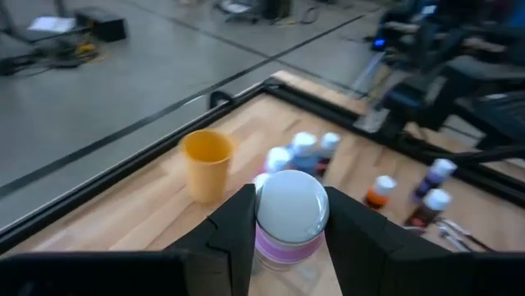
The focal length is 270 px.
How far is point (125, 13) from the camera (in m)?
3.636
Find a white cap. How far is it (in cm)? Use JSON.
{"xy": [438, 198], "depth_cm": 40.2}
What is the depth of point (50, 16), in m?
2.997
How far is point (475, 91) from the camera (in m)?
0.772
